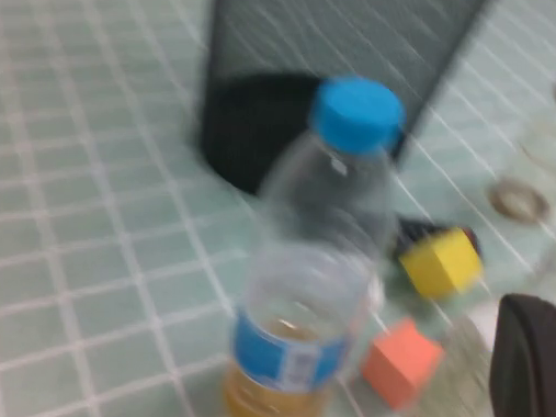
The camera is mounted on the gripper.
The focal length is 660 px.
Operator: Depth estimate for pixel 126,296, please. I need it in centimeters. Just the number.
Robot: 43.1
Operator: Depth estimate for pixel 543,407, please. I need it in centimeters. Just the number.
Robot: 7.3
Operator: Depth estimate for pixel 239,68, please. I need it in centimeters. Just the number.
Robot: 47.5
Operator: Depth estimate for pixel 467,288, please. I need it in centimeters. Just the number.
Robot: 48.1
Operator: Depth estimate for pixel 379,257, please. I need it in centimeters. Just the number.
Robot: 28.7
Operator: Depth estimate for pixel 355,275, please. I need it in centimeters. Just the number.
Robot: 28.1
